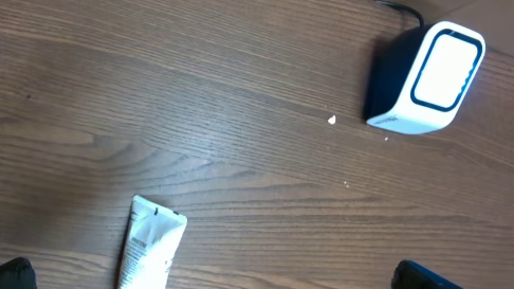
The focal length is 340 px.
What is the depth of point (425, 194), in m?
0.486
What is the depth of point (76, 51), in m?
0.352
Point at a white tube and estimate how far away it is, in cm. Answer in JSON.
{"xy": [157, 223], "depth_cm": 33.6}
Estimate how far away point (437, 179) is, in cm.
49.1
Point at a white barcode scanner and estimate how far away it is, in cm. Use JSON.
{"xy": [426, 66], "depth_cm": 38.3}
